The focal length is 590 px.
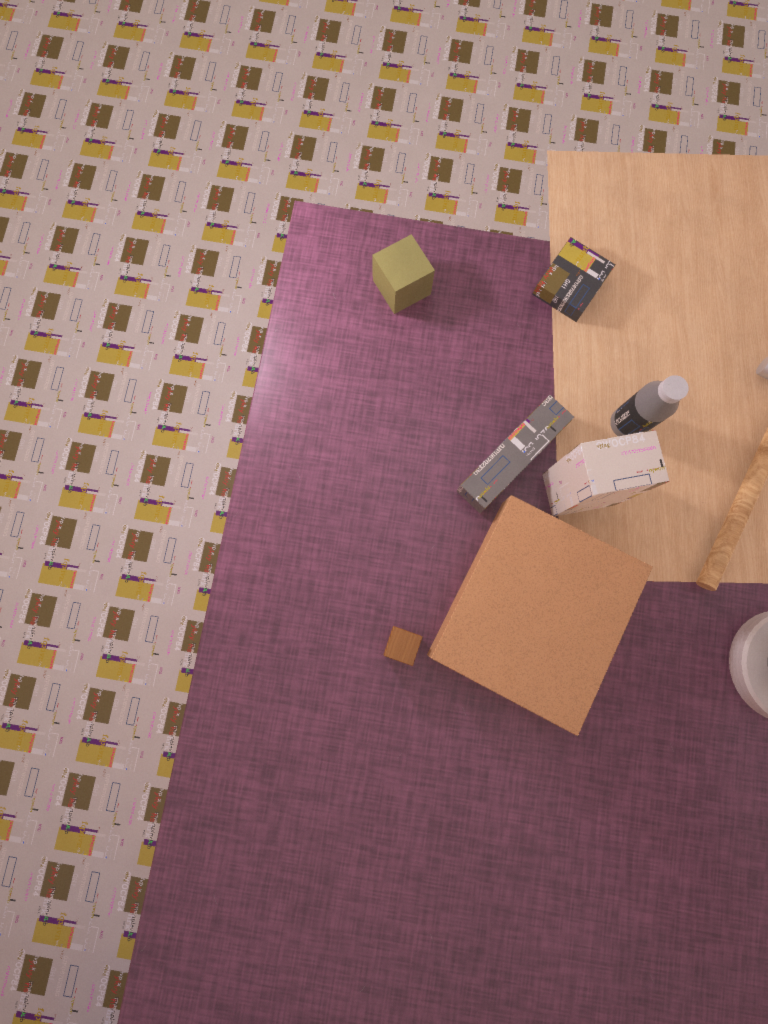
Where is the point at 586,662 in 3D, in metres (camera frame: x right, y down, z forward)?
(0.245, 0.182, 0.714)

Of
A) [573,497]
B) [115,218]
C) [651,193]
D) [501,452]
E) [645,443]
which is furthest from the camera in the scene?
[115,218]

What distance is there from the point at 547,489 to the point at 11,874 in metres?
1.55

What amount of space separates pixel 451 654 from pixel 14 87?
212.3 centimetres

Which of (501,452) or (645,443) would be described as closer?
(645,443)

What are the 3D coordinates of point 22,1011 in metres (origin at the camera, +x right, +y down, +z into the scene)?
(-0.832, 1.150, 1.356)

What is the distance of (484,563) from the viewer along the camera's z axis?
0.73m

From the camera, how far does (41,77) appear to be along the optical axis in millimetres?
1755

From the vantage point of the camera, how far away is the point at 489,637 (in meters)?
0.72

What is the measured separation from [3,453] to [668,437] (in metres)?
1.60

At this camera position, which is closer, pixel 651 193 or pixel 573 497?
pixel 573 497

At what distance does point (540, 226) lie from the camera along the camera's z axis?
5.546ft

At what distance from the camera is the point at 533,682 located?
2.329 feet

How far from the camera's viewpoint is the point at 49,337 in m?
1.62

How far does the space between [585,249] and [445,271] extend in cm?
19.8

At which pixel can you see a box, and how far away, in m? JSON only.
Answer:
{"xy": [573, 279], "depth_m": 0.826}

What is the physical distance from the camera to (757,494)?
2.574ft

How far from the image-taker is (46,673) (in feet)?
4.85
